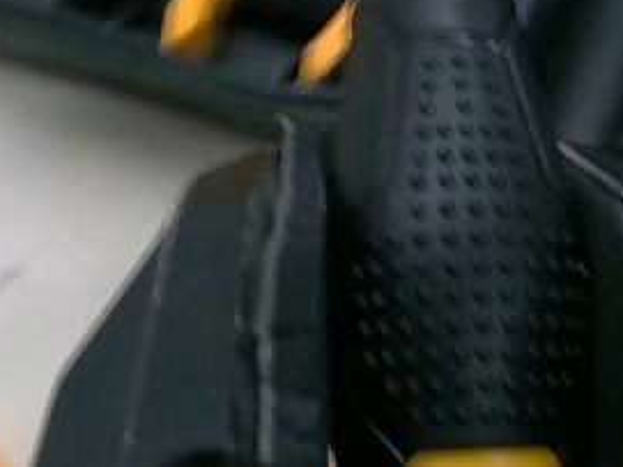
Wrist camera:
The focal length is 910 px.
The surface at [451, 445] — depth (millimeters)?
around 70 mm
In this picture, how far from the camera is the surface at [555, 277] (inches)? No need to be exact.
around 3 in
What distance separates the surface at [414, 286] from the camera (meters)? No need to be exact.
around 0.07 m
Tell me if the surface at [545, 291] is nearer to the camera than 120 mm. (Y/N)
Y
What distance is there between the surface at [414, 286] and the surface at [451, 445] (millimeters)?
around 13 mm
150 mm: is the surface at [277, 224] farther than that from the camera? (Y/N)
N
